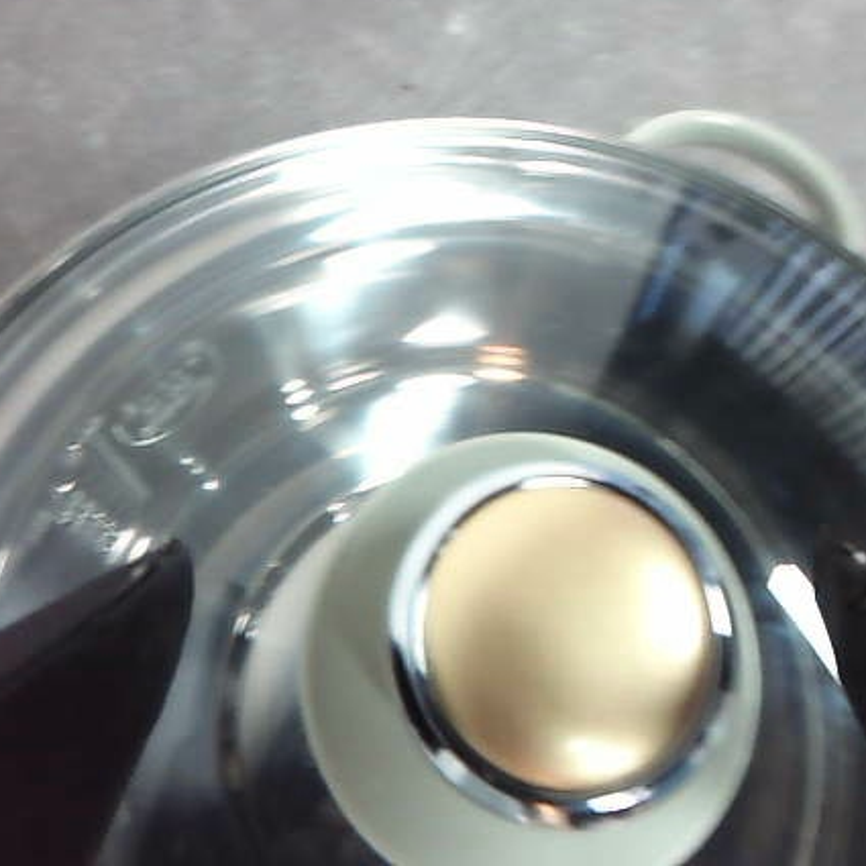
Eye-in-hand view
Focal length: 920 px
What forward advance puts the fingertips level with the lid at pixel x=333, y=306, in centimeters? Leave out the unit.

9.1

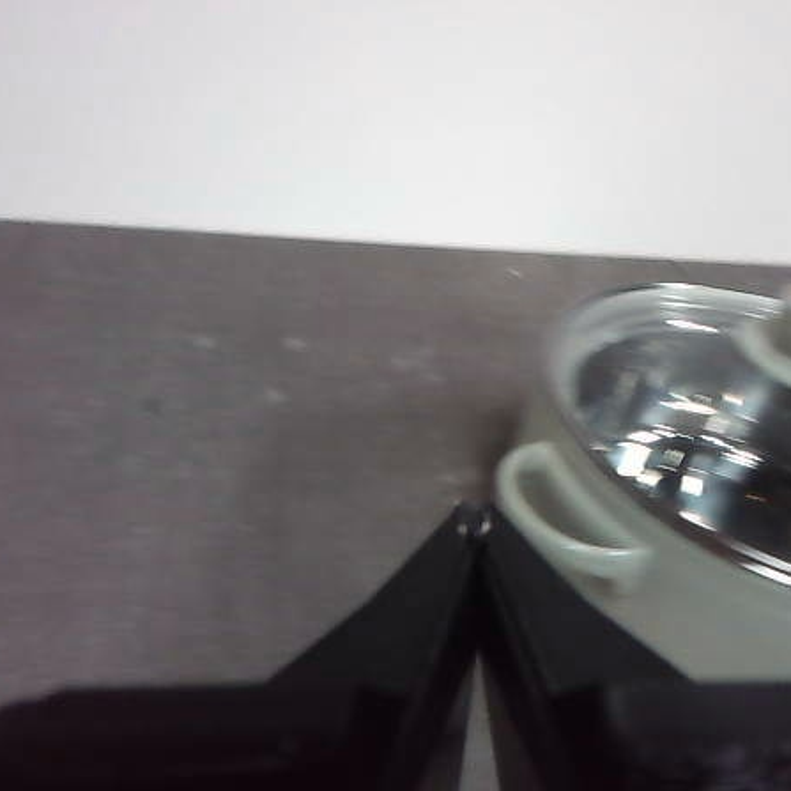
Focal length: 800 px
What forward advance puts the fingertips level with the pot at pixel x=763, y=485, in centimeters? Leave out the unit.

30.6

